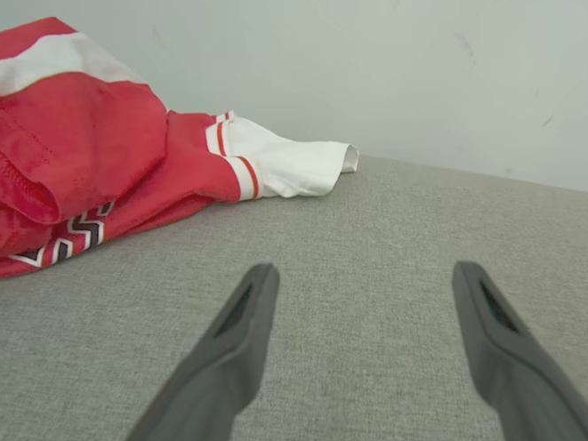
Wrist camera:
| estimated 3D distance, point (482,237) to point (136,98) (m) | 0.252 |
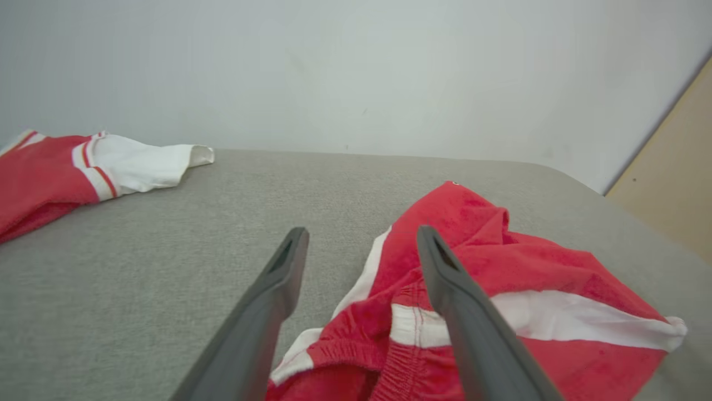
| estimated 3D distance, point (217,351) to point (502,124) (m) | 0.924 |
